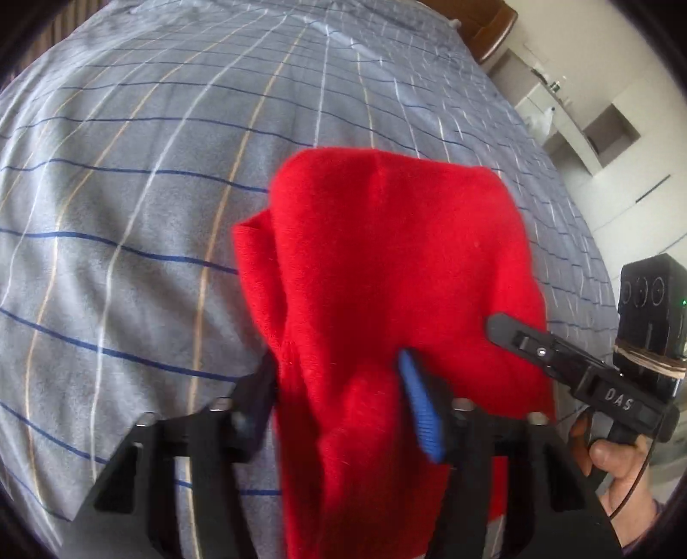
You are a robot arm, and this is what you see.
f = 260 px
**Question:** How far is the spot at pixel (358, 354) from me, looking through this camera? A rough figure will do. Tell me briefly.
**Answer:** 11 cm, roughly.

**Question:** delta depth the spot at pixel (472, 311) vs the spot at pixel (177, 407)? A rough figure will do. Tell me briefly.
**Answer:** About 4 cm.

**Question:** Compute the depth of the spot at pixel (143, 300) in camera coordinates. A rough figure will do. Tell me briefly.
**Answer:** About 10 cm.

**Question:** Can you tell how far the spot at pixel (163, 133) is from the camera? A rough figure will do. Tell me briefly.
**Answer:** Around 13 cm.

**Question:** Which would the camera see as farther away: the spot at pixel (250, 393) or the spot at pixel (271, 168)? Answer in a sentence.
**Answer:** The spot at pixel (271, 168) lies farther out.

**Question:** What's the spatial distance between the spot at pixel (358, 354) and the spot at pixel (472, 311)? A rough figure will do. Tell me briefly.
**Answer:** Looks like 7 cm.

